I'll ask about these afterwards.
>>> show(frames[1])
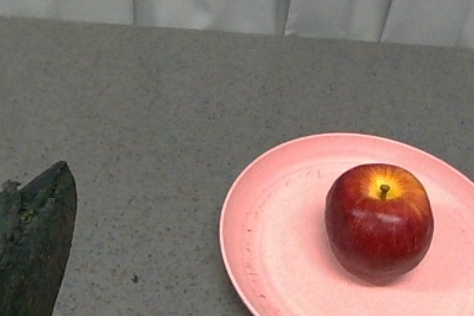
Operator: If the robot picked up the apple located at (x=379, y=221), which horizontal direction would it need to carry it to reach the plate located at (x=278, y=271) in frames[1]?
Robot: left
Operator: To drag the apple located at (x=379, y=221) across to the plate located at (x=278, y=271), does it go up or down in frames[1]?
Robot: down
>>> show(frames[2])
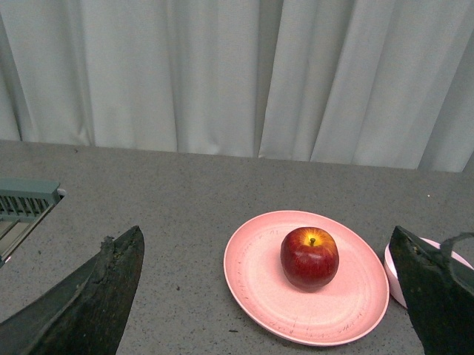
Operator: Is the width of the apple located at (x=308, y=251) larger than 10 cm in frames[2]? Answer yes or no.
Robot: No
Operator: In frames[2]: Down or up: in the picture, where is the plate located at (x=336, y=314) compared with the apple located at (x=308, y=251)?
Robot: down
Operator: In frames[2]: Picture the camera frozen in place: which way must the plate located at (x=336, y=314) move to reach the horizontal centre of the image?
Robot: left
